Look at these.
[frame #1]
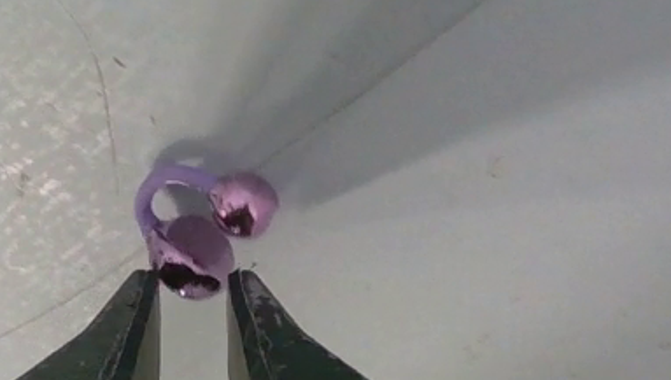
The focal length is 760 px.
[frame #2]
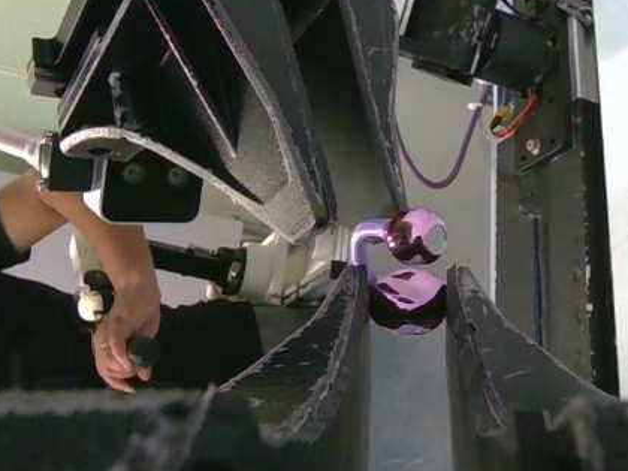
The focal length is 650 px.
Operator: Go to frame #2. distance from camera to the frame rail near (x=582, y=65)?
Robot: 0.505 m
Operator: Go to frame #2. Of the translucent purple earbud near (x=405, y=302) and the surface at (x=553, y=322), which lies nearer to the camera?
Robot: The translucent purple earbud near (x=405, y=302)
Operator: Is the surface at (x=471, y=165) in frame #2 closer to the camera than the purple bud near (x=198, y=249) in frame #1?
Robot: Nope
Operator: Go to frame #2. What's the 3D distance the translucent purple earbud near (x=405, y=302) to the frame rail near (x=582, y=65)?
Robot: 0.463 m
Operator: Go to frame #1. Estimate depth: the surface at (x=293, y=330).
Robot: 0.109 m
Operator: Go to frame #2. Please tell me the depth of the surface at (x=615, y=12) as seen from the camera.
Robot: 0.475 m
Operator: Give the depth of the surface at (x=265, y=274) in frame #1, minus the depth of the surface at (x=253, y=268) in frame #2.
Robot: -1.021 m
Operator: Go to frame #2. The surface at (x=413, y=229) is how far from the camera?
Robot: 0.133 m
